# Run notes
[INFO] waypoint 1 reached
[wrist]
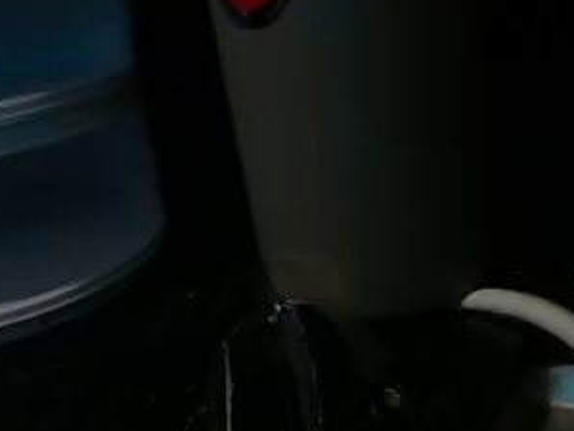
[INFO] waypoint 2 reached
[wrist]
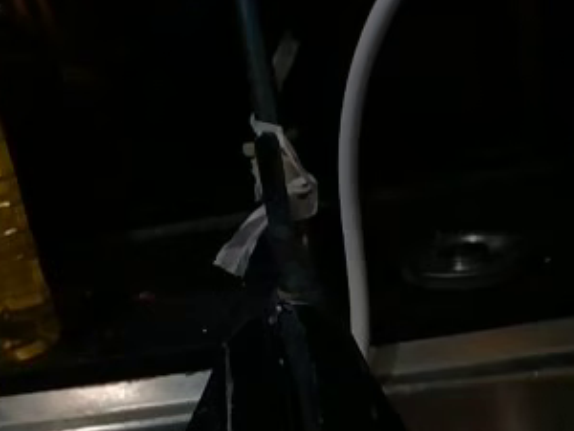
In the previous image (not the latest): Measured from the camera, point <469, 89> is 0.328 m away.
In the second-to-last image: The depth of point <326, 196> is 0.331 m.
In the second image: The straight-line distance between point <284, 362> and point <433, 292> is 0.394 m.
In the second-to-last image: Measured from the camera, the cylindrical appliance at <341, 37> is 0.302 m away.
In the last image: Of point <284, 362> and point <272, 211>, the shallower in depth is point <284, 362>.
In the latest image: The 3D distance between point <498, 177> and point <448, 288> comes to 0.096 m.
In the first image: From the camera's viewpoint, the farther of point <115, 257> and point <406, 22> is point <115, 257>.
